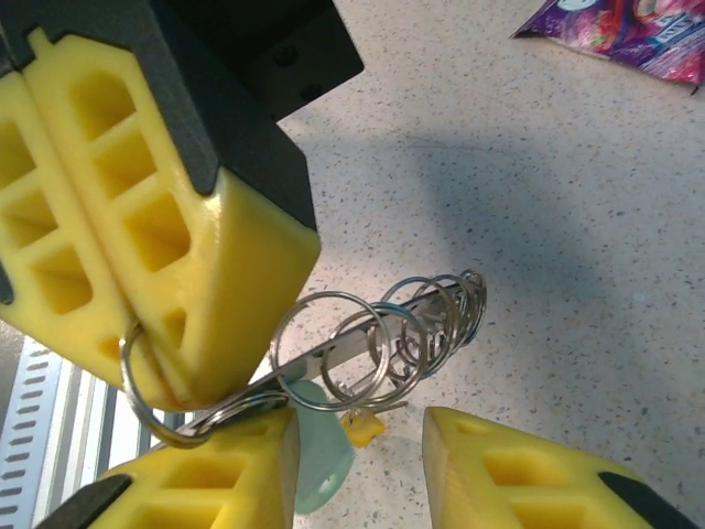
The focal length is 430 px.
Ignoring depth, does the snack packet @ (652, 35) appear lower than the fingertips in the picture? No.
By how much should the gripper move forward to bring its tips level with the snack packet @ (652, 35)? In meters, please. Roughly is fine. In the gripper's forward direction, the gap from the tips to the snack packet @ (652, 35) measures 0.32 m.
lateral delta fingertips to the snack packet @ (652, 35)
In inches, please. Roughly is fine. The lateral move that lines the hand up with the snack packet @ (652, 35) is 9 in to the right.
